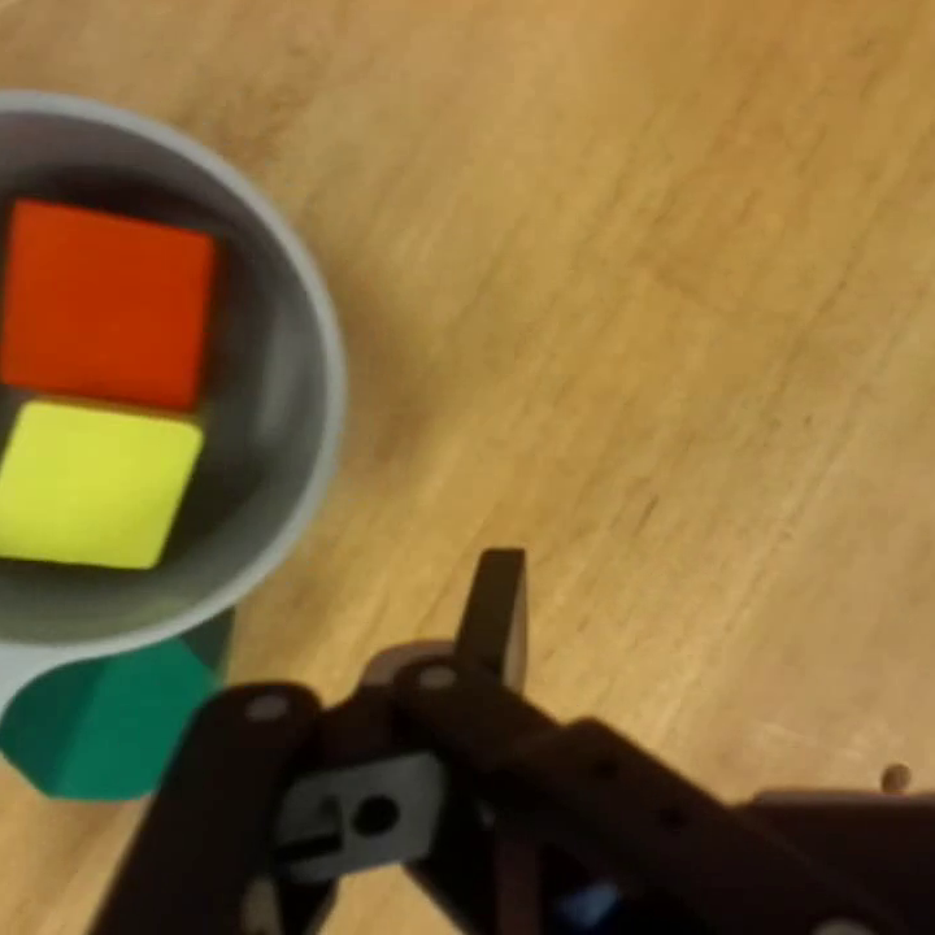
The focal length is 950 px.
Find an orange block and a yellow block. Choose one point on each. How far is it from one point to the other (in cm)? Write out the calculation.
Orange block: pixel (109, 274), depth ≈ 16.7 cm
Yellow block: pixel (98, 462), depth ≈ 16.6 cm
Difference across the image ≈ 3.3 cm
Depth difference = 16.7 − 16.6 = 0.1 cm
Straight-line distance = √(difference across the image² + depth difference²) = √(3.3² + 0.1²) = 3.3 cm
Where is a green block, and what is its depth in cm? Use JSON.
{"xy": [98, 718], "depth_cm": 17.4}
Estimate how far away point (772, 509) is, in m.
0.247
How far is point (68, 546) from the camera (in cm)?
16.7
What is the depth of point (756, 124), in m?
0.227
